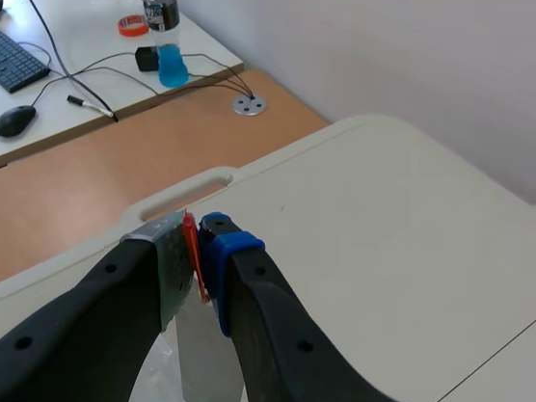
1. If the photo were rotated 180 degrees, which side would the blue liquid end up on, right or left?
A. right B. left
A. right
2. Which thirds line would the blue liquid have to cross the centre of the frame to reach: right or left?
A. left B. right
B. right
